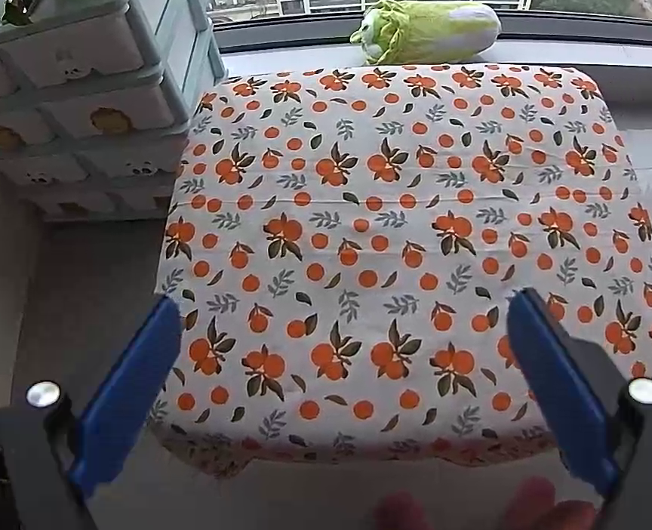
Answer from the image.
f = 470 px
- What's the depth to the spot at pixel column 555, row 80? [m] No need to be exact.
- 0.62 meters.
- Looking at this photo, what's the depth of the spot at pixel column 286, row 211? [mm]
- 569 millimeters.
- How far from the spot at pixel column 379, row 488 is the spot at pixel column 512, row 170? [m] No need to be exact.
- 0.80 meters.
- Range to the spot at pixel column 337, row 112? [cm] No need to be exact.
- 62 centimeters.
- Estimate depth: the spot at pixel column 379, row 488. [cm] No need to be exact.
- 101 centimeters.
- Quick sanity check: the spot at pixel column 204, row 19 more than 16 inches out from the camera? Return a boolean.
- True
